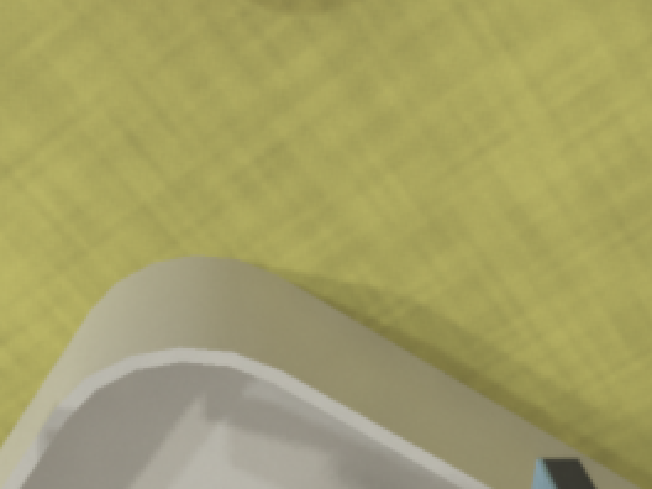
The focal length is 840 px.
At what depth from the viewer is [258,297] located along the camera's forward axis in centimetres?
19.3

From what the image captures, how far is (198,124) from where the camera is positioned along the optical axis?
190mm

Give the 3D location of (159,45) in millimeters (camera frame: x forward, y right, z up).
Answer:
(182, -37, 44)

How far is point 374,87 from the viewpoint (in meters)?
0.19

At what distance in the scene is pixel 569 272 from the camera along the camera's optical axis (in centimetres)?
21.3

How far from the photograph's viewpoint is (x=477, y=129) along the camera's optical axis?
0.20 meters

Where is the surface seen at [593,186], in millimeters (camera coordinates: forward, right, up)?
(204, 62, 14)

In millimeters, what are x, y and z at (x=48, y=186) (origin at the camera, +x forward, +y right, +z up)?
(194, -66, 14)

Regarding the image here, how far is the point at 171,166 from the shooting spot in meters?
0.19

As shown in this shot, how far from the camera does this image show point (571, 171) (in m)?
0.20

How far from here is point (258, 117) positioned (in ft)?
0.62

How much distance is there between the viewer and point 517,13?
18.5cm
